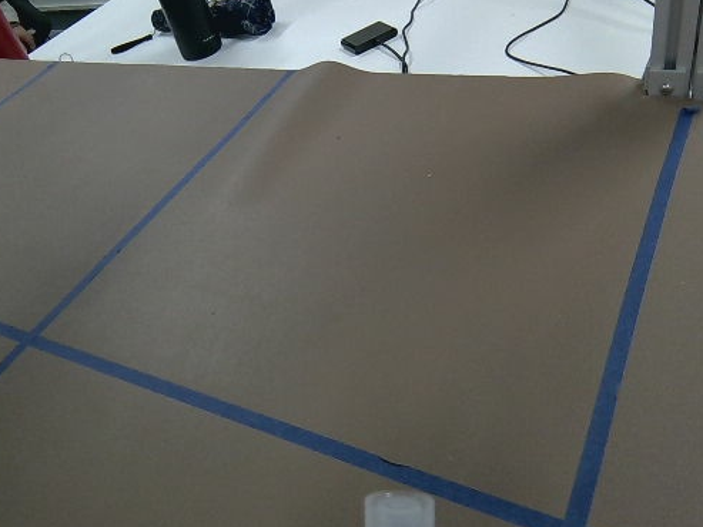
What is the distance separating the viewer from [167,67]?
812 millimetres

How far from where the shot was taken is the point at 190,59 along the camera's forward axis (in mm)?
1077

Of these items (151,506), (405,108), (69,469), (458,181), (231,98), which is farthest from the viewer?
(231,98)

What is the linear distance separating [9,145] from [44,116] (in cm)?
6.1

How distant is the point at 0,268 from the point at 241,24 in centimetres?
65.5

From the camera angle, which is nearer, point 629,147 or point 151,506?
point 151,506

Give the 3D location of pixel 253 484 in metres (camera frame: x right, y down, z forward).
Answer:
(-0.054, 0.123, 0.363)

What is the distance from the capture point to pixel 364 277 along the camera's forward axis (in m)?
0.463

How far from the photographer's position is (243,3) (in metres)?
1.073

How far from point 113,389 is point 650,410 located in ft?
1.082

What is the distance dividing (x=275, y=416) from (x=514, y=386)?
0.140 meters

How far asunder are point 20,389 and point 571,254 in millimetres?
390

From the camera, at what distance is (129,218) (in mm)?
587

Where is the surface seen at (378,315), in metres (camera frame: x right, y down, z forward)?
(0.018, 0.034, 0.434)

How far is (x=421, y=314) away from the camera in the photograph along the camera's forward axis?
0.426 m

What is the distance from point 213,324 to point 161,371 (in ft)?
0.156

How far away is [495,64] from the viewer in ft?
2.800

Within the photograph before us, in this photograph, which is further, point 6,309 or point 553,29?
point 553,29

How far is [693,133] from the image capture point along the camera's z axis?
1.615ft

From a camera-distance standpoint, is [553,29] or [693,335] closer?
[693,335]

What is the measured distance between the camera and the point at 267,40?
1070 millimetres

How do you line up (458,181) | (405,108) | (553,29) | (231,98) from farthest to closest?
(553,29)
(231,98)
(405,108)
(458,181)

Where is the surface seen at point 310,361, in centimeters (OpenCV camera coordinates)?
(-2.6, 6.2, 41.9)
